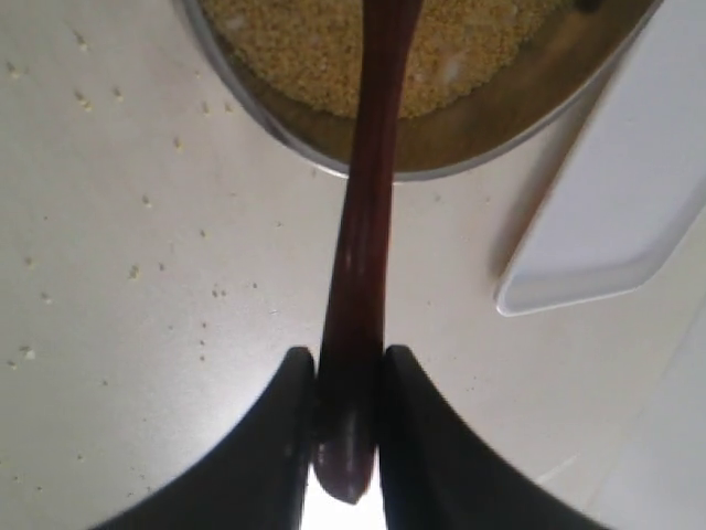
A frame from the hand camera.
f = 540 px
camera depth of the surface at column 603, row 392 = 607 mm
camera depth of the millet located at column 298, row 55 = 126 mm
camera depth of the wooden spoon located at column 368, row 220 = 107 mm
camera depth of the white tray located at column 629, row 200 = 357 mm
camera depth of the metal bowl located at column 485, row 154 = 152 mm
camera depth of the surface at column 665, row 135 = 329 mm
